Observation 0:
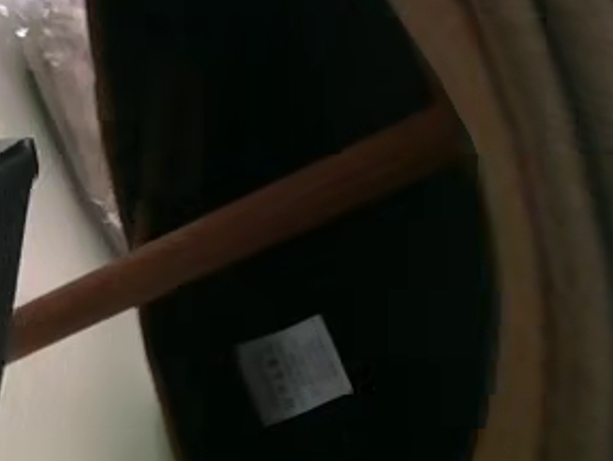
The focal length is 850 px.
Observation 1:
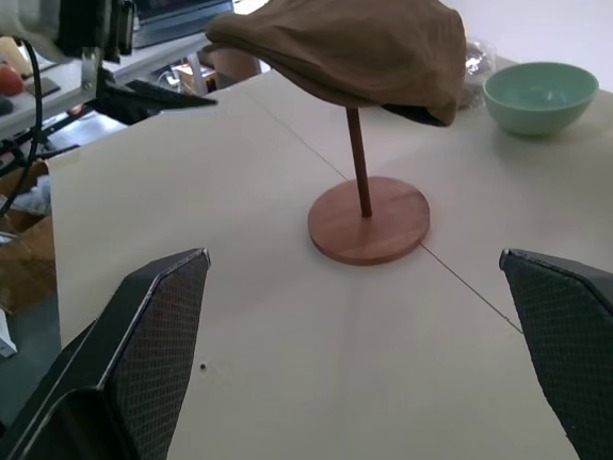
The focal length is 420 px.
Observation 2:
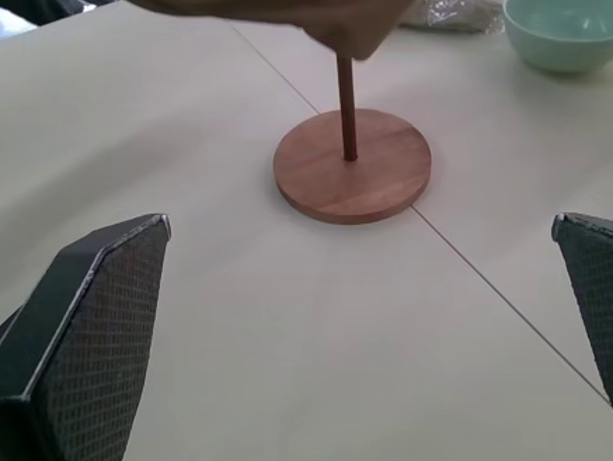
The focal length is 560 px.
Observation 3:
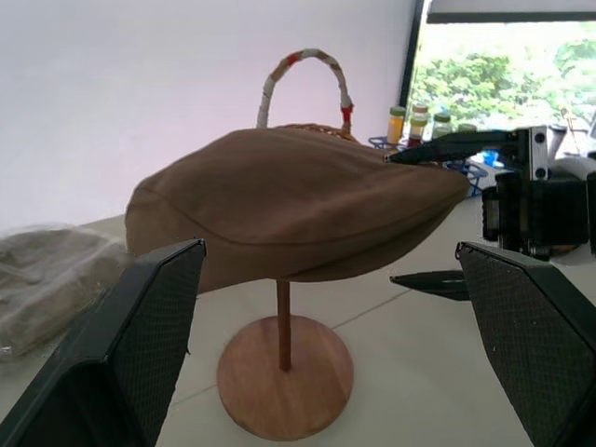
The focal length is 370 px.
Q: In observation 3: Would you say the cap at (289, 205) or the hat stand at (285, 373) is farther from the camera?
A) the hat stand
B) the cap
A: A) the hat stand
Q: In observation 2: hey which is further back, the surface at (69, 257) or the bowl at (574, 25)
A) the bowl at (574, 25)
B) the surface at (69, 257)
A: A) the bowl at (574, 25)
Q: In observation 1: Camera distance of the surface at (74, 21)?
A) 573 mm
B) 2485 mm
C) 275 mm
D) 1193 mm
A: C) 275 mm
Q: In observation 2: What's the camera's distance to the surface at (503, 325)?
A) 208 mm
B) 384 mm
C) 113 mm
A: B) 384 mm
